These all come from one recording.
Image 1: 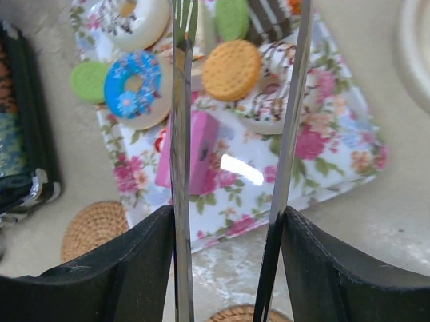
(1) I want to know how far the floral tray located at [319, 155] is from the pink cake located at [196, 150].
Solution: 9.6 cm.
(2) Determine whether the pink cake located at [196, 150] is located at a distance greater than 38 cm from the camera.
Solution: No.
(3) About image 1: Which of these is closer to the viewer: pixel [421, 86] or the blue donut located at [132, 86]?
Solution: Pixel [421, 86].
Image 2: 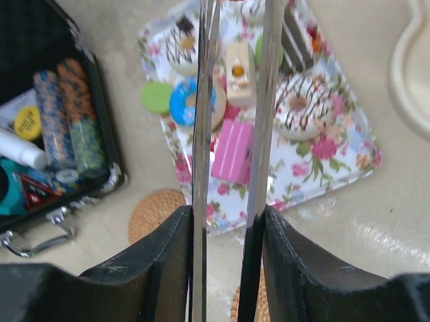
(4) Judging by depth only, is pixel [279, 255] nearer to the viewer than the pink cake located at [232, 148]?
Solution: Yes.
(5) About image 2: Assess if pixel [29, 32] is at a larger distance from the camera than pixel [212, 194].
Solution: Yes.
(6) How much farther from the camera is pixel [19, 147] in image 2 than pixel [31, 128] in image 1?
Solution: 10.5 cm.
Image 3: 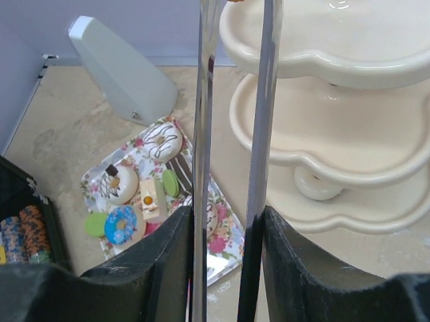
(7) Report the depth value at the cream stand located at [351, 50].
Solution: 21.3 cm.
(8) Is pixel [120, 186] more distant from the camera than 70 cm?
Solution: No.
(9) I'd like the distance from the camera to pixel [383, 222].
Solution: 38.3 cm.
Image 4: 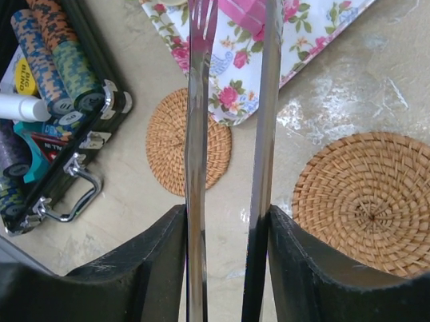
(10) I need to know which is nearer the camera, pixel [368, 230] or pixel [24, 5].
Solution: Pixel [368, 230].
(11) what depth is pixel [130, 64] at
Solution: 33.9 cm.
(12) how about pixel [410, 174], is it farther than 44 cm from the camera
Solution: No.
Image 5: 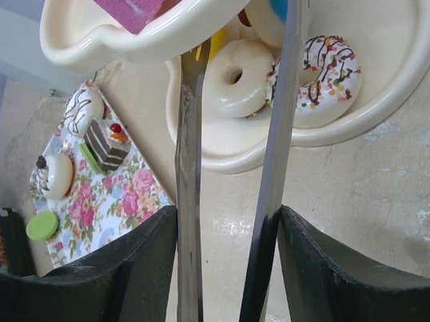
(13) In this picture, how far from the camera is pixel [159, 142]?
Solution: 36.4 cm.
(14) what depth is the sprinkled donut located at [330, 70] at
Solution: 21.0 cm.
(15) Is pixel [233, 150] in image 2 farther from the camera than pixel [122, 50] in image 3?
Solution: No.
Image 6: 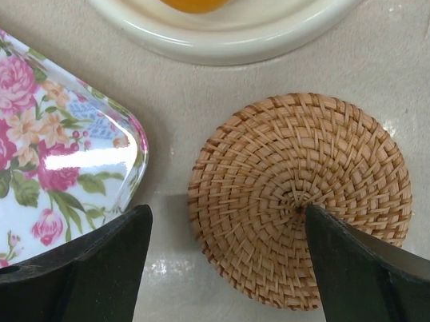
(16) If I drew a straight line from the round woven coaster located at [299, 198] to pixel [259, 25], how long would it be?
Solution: 8.1 cm.
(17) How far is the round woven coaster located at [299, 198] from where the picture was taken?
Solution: 14.9 cm.
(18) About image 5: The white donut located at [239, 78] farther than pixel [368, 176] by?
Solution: 6.5 cm.
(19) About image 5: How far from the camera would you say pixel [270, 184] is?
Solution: 13.1 cm.
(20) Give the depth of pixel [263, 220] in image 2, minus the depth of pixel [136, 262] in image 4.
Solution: 5.0 cm.
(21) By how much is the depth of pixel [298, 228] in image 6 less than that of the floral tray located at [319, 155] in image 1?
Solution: 8.8 cm.
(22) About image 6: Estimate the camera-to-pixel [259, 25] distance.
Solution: 13.8 cm.
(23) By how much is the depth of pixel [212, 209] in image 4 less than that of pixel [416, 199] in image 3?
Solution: 10.4 cm.
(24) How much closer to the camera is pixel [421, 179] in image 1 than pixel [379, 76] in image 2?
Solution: 11.6 cm.
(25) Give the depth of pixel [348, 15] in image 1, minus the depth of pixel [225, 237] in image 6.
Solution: 9.6 cm.
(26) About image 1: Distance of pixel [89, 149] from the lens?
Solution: 32.5 cm.
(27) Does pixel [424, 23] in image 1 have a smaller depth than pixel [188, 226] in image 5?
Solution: No.
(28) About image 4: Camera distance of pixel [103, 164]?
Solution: 37.3 cm.
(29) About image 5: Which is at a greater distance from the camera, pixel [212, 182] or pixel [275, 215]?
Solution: Pixel [212, 182].
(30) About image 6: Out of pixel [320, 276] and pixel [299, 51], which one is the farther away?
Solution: Pixel [299, 51].
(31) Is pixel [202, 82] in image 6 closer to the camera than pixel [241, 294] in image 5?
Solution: Yes.
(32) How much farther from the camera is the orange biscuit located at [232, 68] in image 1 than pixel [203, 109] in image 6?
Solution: 7.2 cm.
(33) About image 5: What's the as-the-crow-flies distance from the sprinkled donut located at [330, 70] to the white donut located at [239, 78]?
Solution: 9.2 cm.
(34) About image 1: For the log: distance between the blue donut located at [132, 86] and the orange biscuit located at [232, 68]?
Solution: 9.4 cm.
